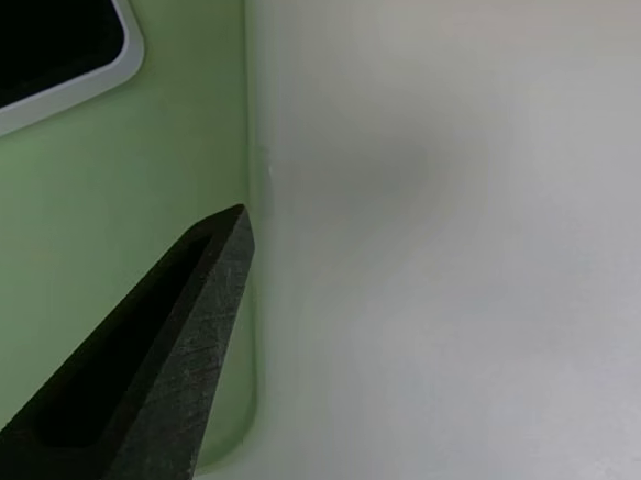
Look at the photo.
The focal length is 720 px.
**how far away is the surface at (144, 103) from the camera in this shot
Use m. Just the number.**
0.338

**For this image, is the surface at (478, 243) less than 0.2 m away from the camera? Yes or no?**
No.

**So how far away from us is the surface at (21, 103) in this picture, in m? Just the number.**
0.323

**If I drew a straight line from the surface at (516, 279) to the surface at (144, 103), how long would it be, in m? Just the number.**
0.182

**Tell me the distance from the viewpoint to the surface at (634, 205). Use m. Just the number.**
0.300

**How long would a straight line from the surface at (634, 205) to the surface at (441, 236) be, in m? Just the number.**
0.088

